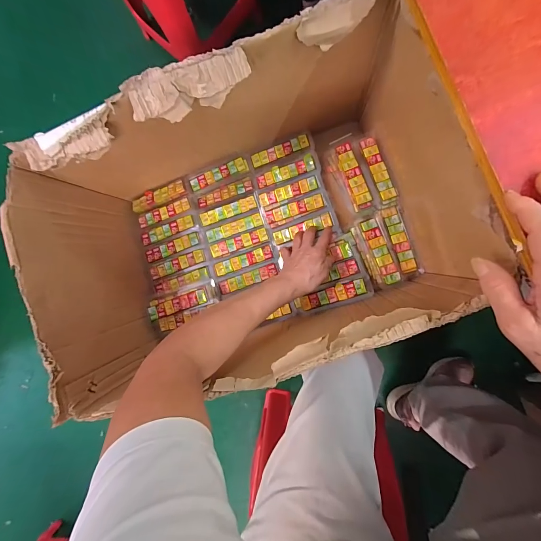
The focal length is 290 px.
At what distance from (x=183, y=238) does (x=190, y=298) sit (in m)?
0.134

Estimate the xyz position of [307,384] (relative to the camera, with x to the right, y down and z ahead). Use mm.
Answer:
(57, 174, 462)

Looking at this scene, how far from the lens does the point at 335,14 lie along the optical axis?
0.298 m

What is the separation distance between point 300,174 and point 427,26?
33.7 cm

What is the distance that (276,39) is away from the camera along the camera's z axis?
0.313m

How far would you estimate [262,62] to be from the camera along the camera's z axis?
13.55 inches

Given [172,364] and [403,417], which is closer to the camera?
[172,364]

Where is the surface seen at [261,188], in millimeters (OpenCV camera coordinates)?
(-19, -171, 583)

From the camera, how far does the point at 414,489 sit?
34.54 inches

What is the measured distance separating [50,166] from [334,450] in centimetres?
54.2

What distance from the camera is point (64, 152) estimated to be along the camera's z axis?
359 mm

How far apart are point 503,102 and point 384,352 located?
32.89 inches

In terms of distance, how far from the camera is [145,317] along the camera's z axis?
0.576 metres

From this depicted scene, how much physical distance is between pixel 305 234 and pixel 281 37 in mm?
293

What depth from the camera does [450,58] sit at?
231 mm

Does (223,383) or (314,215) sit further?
(314,215)

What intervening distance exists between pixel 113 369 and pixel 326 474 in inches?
13.42

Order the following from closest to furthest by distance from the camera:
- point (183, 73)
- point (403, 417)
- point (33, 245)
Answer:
point (183, 73)
point (33, 245)
point (403, 417)

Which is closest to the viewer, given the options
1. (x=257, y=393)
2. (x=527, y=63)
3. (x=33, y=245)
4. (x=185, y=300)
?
(x=527, y=63)

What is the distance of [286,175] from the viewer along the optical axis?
569mm

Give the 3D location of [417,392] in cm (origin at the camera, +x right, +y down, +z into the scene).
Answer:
(37.9, 31.0, 76.9)

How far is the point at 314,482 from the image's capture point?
1.313ft
